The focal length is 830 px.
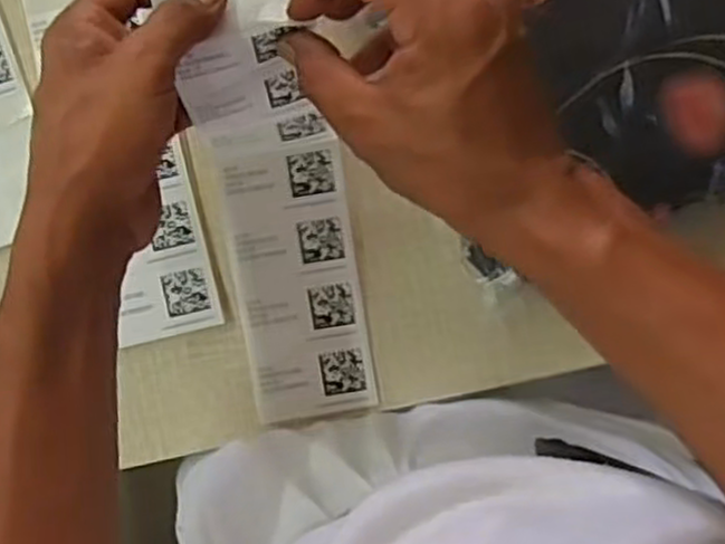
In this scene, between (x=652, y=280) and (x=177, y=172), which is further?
(x=177, y=172)

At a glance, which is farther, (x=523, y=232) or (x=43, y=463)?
(x=523, y=232)

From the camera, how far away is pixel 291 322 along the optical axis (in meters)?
0.47

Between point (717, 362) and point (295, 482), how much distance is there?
19.5 centimetres

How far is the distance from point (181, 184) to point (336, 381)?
140 millimetres

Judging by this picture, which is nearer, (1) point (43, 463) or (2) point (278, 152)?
(1) point (43, 463)

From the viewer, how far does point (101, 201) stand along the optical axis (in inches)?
11.60

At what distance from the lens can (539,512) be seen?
31.8 cm

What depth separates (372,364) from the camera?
1.593 feet

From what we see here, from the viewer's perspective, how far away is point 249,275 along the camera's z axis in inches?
18.23

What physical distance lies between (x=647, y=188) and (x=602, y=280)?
14.8 centimetres

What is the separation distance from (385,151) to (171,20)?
0.10 m

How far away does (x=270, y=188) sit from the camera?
453mm

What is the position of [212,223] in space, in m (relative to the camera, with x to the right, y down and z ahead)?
(-0.084, -0.027, 0.457)

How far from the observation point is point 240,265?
46.2 cm

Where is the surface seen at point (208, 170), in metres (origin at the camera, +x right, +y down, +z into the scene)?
(-0.086, -0.056, 0.452)

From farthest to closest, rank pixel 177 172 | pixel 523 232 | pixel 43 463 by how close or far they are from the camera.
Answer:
1. pixel 177 172
2. pixel 523 232
3. pixel 43 463

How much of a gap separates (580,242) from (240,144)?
0.649 ft

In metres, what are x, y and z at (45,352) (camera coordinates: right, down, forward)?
(-0.113, 0.029, 0.285)

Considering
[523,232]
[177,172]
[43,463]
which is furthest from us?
[177,172]

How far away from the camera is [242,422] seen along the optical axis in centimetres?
47.2

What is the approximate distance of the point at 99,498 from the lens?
1.006ft

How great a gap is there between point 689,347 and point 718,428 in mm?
29
